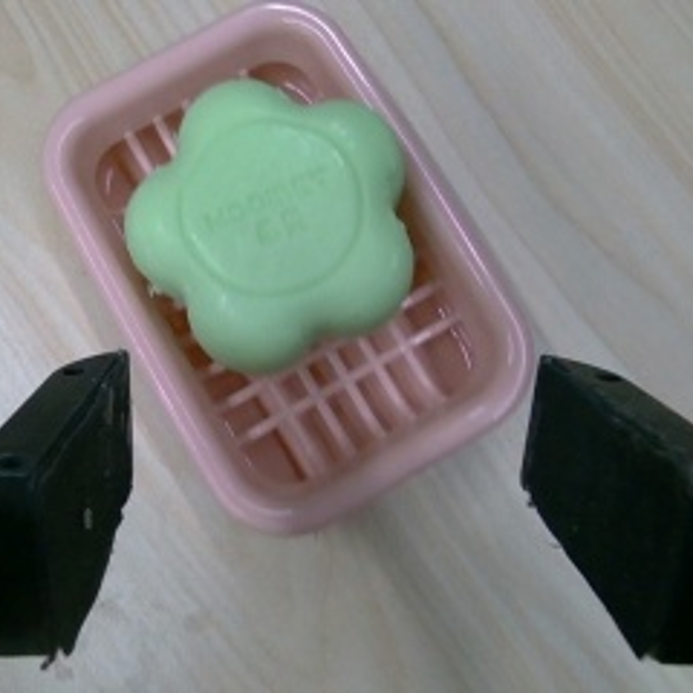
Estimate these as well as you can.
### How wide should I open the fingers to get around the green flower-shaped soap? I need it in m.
Roughly 0.057 metres

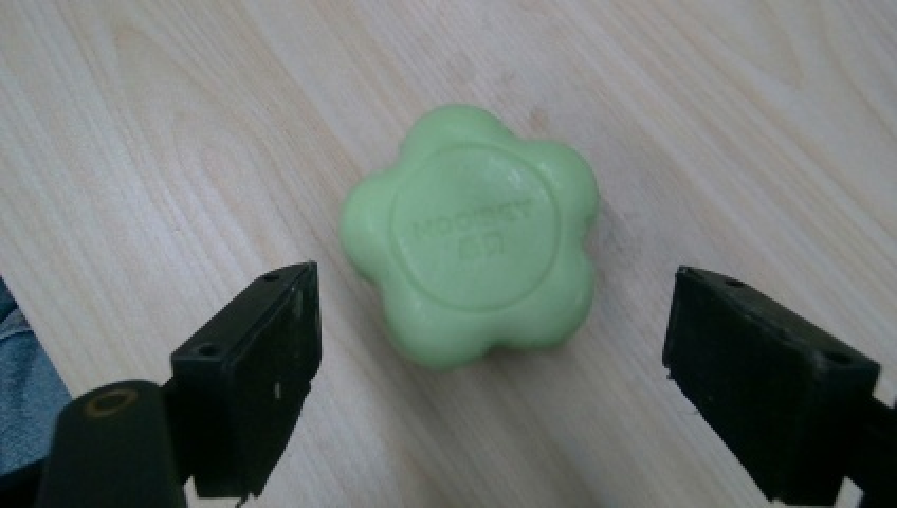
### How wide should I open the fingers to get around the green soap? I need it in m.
Roughly 0.057 metres

